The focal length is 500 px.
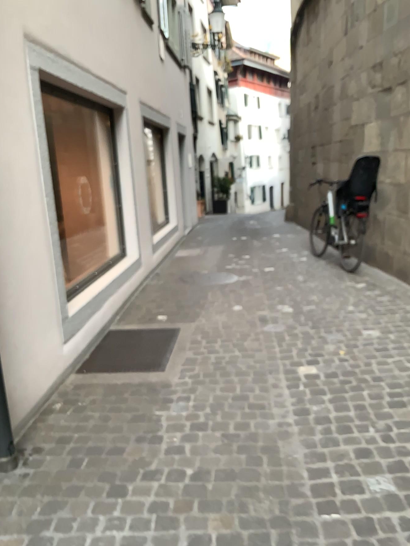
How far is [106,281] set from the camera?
15.8ft

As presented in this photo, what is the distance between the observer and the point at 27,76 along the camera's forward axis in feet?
9.86

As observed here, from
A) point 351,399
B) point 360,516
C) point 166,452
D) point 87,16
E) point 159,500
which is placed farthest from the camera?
point 87,16

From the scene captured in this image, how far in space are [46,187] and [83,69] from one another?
1485 millimetres

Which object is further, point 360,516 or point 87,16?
point 87,16

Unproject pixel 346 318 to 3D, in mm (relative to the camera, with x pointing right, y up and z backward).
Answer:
(1206, -389, -4240)

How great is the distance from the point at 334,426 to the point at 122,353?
1.84 meters

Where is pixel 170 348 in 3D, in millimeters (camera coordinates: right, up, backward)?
(-267, -591, -3908)

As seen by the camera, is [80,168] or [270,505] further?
[80,168]

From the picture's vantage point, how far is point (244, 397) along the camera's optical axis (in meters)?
3.03

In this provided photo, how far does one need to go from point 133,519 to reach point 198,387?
1211 mm

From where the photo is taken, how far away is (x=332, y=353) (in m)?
3.54

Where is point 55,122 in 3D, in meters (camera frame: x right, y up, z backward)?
(-1.15, 1.16, -3.83)

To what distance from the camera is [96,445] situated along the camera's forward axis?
260 cm

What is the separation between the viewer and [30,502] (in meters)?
2.19

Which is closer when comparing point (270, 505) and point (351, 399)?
point (270, 505)

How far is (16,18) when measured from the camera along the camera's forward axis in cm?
288

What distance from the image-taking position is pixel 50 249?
328 centimetres

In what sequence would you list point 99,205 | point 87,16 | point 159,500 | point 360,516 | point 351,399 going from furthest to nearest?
point 99,205 > point 87,16 > point 351,399 > point 159,500 > point 360,516

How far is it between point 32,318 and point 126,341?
50.3 inches

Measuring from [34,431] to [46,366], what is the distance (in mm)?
455

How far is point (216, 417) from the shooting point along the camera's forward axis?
9.25 ft

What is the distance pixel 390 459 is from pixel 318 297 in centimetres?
269
